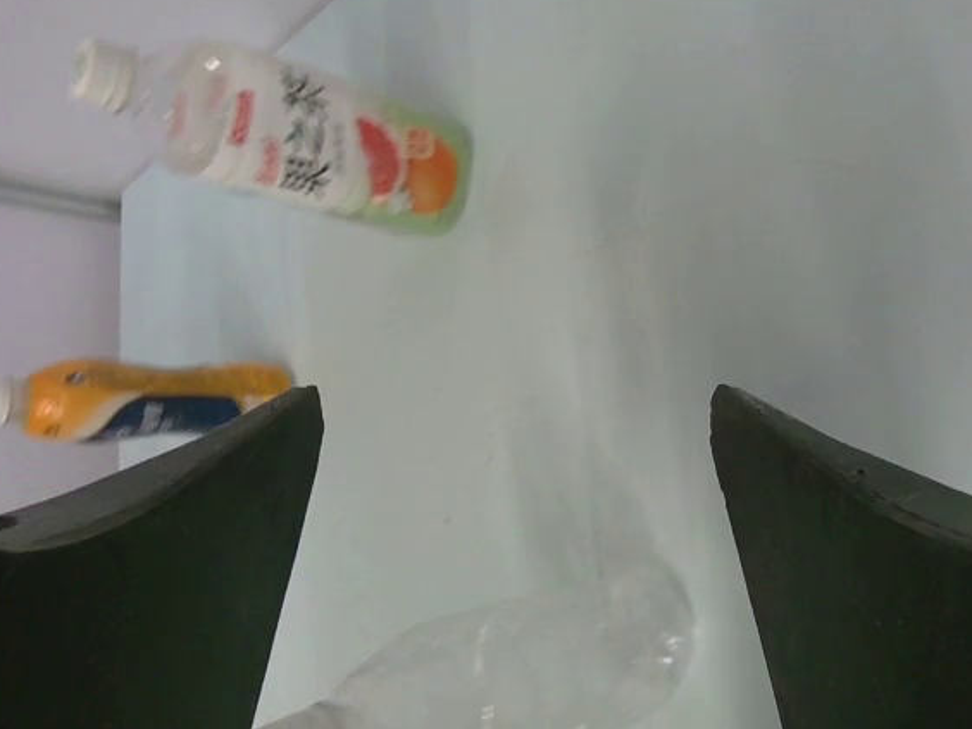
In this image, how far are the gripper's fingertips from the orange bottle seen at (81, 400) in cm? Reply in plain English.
About 43 centimeters straight-line.

